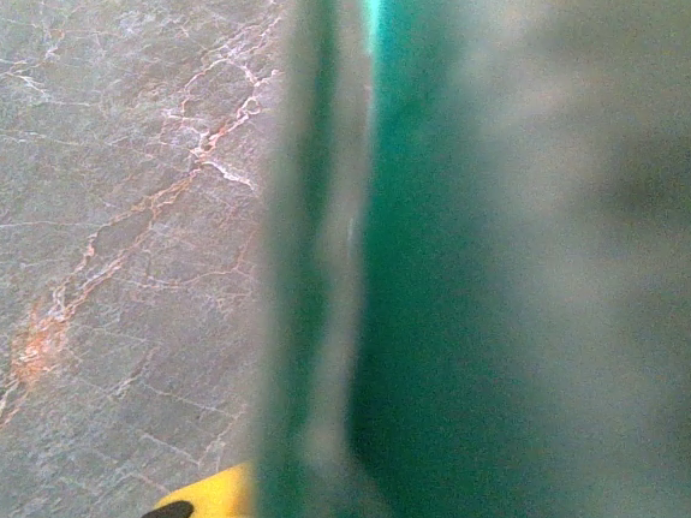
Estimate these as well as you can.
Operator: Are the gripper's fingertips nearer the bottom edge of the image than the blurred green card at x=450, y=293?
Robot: yes
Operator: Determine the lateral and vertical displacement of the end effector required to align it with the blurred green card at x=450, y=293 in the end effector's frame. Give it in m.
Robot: right by 0.025, then up by 0.013
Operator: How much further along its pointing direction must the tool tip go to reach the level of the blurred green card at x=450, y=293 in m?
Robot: 0.039
